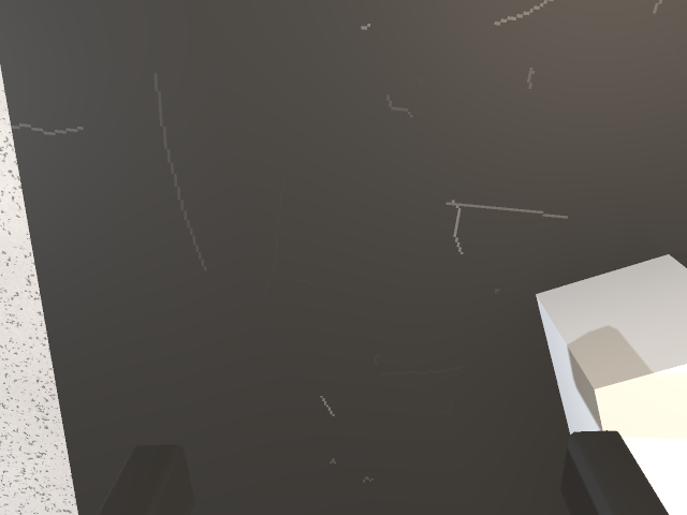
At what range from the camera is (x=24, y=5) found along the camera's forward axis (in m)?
0.122

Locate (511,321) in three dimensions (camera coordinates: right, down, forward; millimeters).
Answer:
(48, 18, 151)

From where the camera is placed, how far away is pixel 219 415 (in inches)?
6.64

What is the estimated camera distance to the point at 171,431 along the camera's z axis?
0.172 metres

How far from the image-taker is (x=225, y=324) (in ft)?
0.508

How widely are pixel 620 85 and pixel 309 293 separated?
95mm

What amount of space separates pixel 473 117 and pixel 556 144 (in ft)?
0.073

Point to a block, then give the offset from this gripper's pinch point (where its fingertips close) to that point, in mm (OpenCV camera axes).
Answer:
[672, 384], offset (63, -9, 15)

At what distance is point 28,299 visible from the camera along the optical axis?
0.155m

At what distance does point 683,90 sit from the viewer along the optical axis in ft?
0.405

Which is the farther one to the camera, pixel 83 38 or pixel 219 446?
pixel 219 446

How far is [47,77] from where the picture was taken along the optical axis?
129 mm

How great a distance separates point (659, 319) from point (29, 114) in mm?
156

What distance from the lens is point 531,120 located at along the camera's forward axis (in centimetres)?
12.8

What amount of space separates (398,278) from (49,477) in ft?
0.444

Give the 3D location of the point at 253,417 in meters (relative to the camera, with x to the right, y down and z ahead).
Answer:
(-0.028, 0.050, 0.169)

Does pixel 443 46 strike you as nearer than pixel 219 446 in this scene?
Yes
